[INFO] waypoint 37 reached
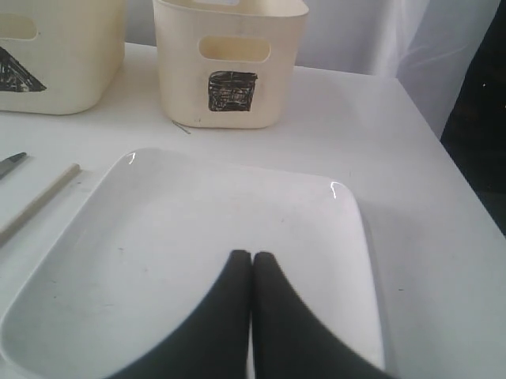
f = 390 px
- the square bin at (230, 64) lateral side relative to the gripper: left
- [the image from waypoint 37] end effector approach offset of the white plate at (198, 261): 171 millimetres
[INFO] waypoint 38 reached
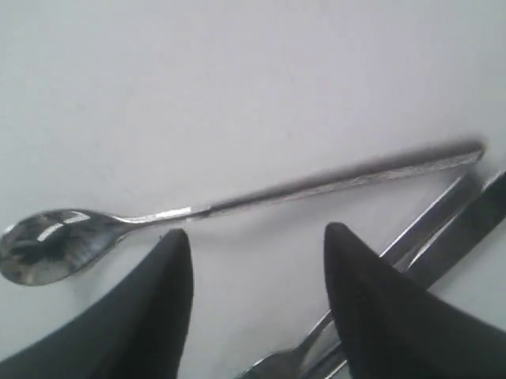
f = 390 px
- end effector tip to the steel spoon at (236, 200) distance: 54 millimetres
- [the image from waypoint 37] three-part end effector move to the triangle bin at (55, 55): 208 millimetres to the left, 43 millimetres up, 345 millimetres forward
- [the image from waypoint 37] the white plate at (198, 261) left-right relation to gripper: left
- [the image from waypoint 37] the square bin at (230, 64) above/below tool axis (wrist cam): 35 millimetres up
